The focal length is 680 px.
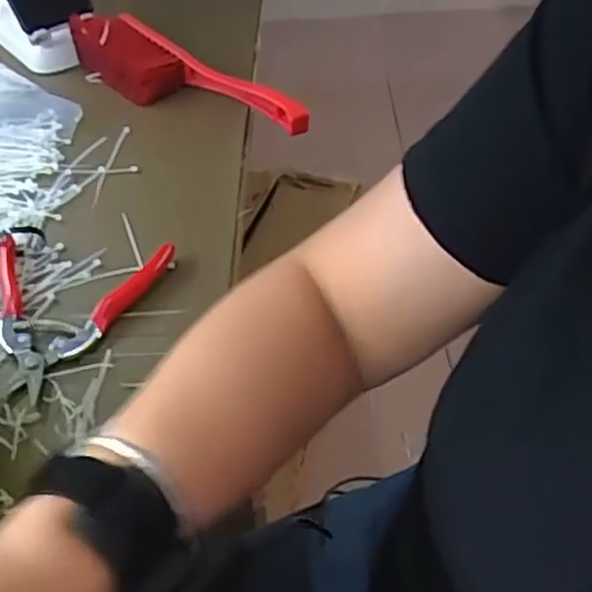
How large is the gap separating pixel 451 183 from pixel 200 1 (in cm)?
111.4

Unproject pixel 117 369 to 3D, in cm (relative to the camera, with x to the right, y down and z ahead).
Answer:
(-11.4, 4.7, 43.1)

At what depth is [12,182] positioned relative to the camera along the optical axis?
57.4cm

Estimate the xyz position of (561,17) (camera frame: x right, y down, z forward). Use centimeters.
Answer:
(9.4, -9.9, 24.3)

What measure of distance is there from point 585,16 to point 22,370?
0.37 m

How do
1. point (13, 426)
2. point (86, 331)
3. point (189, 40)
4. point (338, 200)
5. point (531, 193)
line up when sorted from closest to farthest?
point (531, 193), point (13, 426), point (86, 331), point (338, 200), point (189, 40)

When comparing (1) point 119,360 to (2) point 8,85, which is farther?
(2) point 8,85

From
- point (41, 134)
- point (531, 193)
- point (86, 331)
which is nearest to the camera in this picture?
point (531, 193)

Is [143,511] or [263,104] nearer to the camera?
[143,511]

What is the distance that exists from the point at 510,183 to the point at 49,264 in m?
0.36

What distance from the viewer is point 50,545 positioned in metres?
0.24

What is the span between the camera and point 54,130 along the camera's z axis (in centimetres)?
63.1

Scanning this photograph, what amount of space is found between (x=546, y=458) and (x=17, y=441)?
0.979 ft

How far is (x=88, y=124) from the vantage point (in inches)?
25.22

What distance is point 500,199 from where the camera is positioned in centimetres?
27.4

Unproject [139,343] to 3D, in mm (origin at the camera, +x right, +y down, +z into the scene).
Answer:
(-104, 31, 451)

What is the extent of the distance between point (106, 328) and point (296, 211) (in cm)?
76.7

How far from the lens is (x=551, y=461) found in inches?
9.46

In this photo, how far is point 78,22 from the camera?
0.69 metres

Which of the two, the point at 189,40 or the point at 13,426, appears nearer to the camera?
the point at 13,426

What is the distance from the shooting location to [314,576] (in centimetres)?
56.8

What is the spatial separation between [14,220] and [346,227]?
315 millimetres

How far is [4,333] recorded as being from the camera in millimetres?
449
